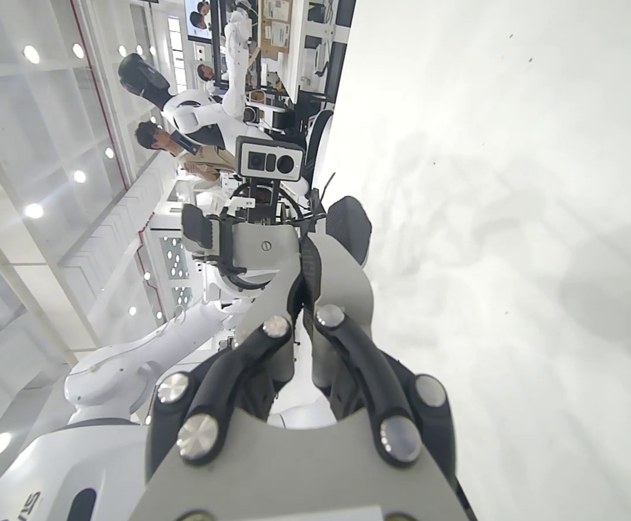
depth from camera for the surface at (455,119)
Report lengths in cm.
22.3
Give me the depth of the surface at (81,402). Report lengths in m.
0.439
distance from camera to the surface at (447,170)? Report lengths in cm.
23.2
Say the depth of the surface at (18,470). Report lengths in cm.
33.2
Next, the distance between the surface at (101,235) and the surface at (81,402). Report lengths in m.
5.286
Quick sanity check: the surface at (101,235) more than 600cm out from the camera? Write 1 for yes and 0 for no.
0
